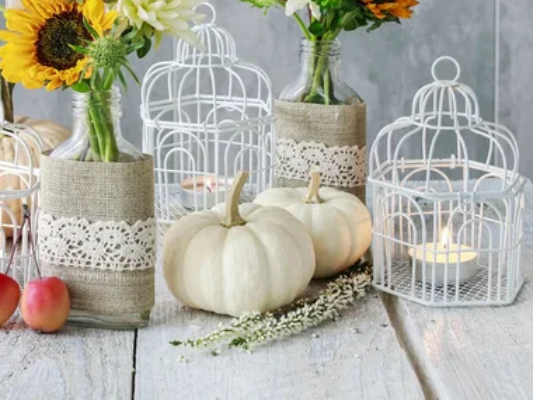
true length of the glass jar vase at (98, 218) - 5.2 inches.
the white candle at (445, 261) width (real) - 1.6 inches.
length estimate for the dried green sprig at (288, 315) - 4.6 inches.
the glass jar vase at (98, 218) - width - 2.5 inches.
